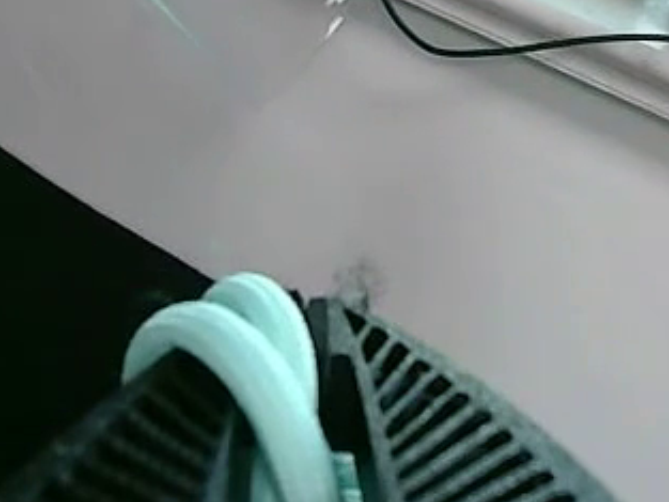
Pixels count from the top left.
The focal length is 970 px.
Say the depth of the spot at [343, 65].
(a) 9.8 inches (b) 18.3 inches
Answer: b
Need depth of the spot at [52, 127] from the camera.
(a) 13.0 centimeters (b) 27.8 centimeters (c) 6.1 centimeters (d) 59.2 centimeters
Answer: d
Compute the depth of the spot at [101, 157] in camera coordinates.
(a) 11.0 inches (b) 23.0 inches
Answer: b
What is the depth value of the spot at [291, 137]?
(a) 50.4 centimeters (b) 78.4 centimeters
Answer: a
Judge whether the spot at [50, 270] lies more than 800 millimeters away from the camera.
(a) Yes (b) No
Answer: b
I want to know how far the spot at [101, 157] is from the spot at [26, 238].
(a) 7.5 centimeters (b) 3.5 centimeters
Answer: a
